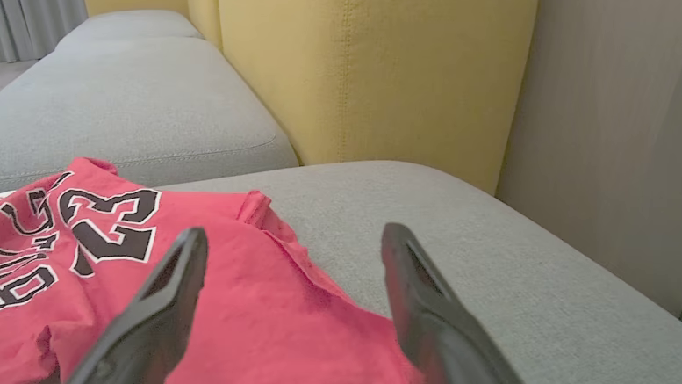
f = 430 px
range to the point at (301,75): 66.1 centimeters
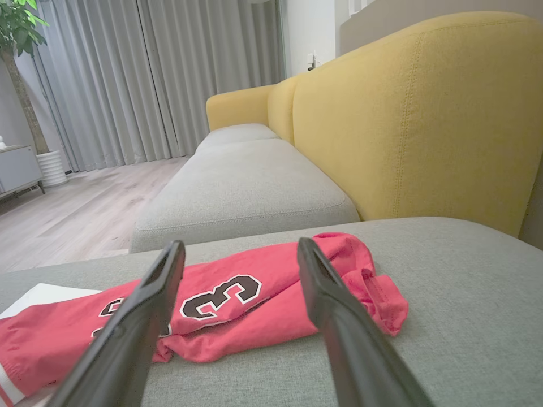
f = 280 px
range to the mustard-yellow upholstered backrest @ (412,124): 54.4 centimeters
